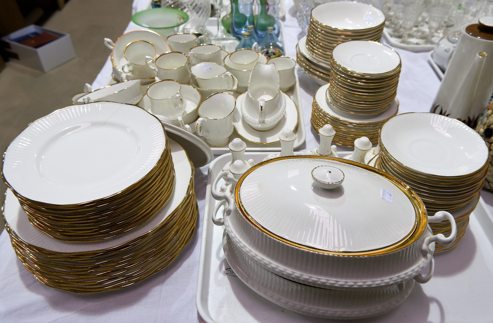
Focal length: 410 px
From the viewpoint of this photo, the white dinner plate with gold rim @ 76,247 is 55.5 cm away.
The picture puts the green glass bowl @ 160,19 at a depth of 112.7 cm.
The white bowl with gold rim @ 330,225 lies at roughly 47.3 cm from the camera.
Taking depth into account, the white dinner plate with gold rim @ 76,247 and the green glass bowl @ 160,19 are 76.0 cm apart.
The distance from the camera to point 127,238 is 56.1 cm.
Behind point 71,183, at a greater camera distance, sits point 114,94, by 19.0 cm.
From where the picture was taken, point 68,148 is about 59.8 cm away.
